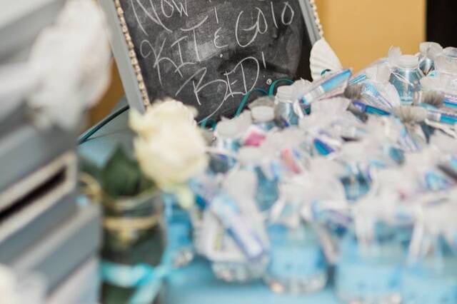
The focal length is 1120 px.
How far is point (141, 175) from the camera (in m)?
1.142
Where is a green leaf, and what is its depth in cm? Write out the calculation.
Location: (123, 175)
Opposite edges: (109, 158), (137, 194)
Size in the image = sqrt((137 - 109)**2 + (194 - 158)**2) = 46 px
Physical size ~ 4.6 cm
Depth = focal length * physical size / size in the image = 1120 * 4.6 / 46 = 112.0 cm
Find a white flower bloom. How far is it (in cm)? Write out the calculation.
Location: (169, 143)
Opposite edges: (157, 104), (181, 183)
Size in the image = sqrt((181 - 157)**2 + (183 - 104)**2) = 83 px
Physical size ~ 8.3 cm
Depth = focal length * physical size / size in the image = 1120 * 8.3 / 83 = 112.0 cm
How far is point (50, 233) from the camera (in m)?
1.086
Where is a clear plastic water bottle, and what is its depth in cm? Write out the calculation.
Location: (295, 260)
Opposite edges: (287, 226), (303, 293)
Size in the image = sqrt((303 - 287)**2 + (293 - 226)**2) = 69 px
Physical size ~ 7.5 cm
Depth = focal length * physical size / size in the image = 1120 * 7.5 / 69 = 121.7 cm
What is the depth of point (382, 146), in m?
1.319
